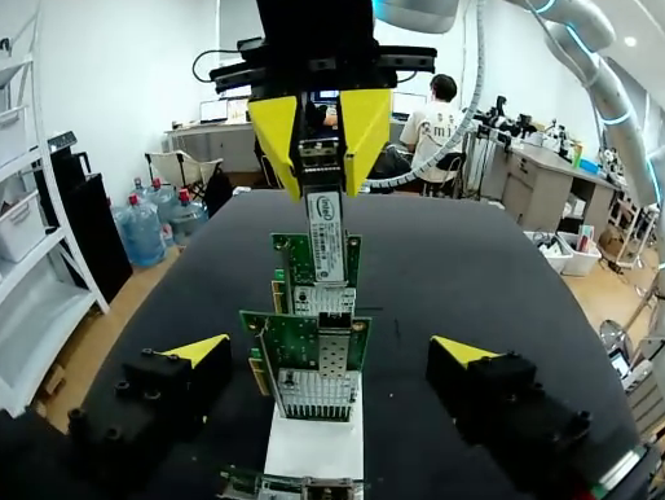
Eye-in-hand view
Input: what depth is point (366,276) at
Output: 39.0 cm
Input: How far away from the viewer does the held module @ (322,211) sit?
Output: 10.4 cm
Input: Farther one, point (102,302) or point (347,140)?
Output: point (102,302)
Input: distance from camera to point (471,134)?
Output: 214.8 cm
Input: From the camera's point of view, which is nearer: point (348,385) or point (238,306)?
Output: point (348,385)
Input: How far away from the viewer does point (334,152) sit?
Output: 9.9 cm
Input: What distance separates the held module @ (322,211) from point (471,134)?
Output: 265.1 cm
